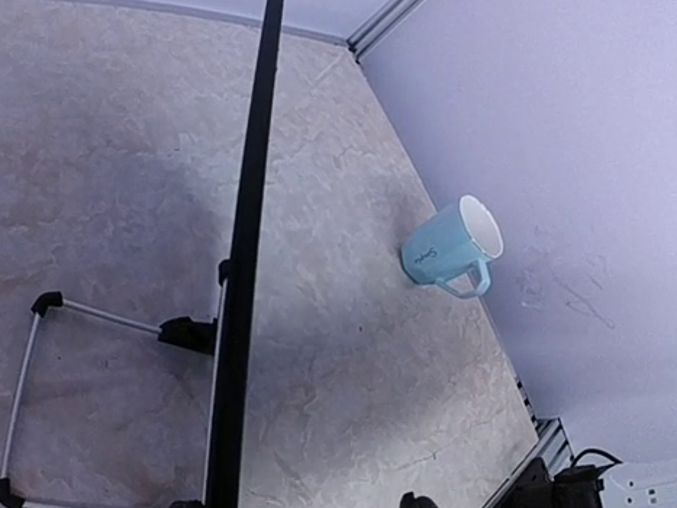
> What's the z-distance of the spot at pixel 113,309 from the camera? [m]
0.369
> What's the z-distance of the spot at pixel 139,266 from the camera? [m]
0.402
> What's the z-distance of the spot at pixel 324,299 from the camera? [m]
0.528
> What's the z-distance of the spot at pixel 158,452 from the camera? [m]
0.342
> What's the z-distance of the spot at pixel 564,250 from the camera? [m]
0.729
